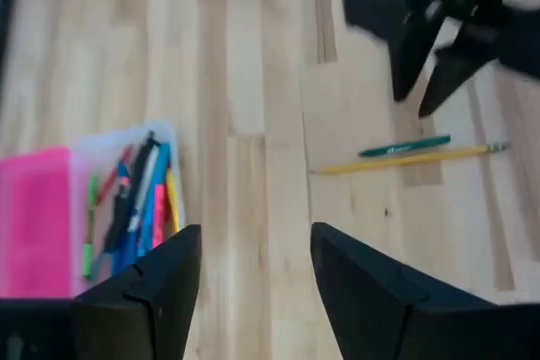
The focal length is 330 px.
Which way, right or left, should the green pen at (x=438, y=140) be pushed, as seen from the camera, to bring it to the middle of the picture? left
Relative to the green pen at (x=438, y=140), which way, right or left in the camera view, is the gripper's sideways misalignment? left
